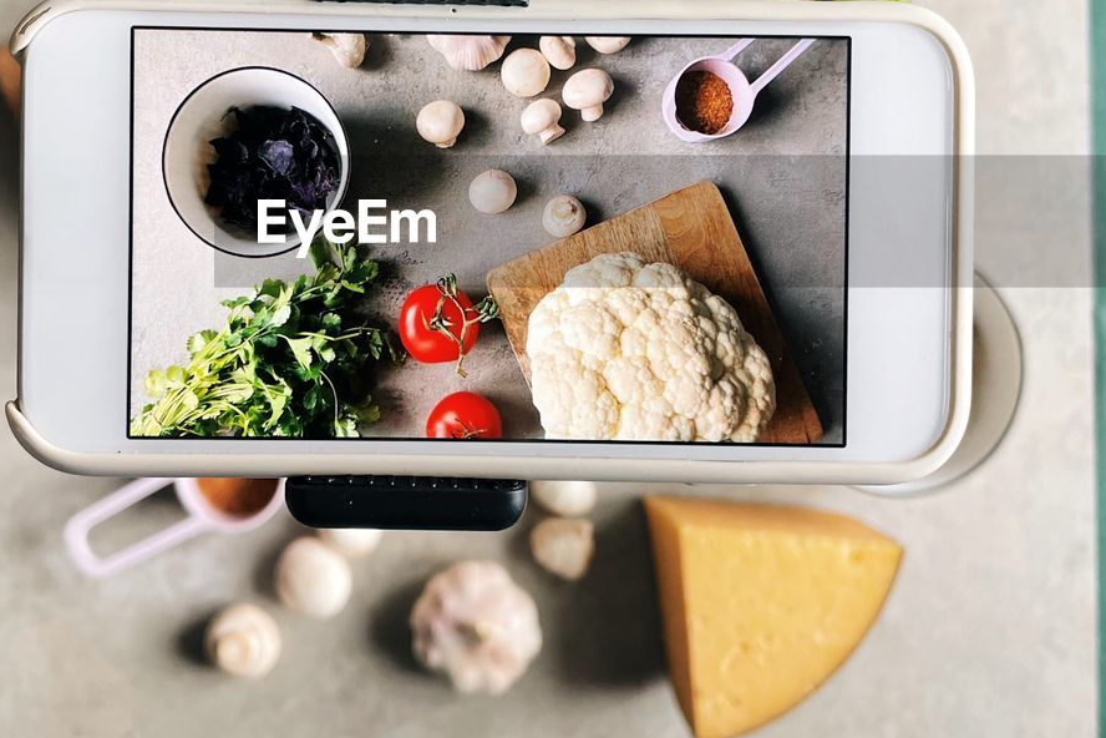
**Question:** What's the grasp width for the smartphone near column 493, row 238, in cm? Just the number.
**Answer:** 6.8

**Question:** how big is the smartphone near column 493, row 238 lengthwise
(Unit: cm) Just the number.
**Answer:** 13.8

